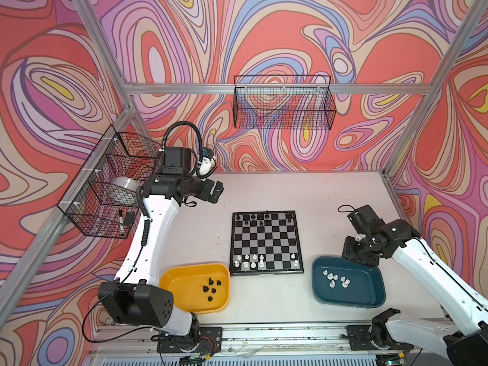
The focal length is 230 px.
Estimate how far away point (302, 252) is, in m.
0.941
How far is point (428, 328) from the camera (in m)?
0.527
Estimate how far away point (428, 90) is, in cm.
93.1
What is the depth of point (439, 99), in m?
0.915
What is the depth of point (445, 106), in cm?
87.3
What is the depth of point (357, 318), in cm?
80.3
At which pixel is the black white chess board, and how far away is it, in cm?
(262, 242), 95.6 cm
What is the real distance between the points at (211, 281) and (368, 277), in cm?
58.3
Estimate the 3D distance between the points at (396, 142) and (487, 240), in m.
0.596
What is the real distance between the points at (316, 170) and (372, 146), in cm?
29.8
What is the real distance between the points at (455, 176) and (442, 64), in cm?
42.0
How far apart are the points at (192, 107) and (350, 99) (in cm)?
67.4
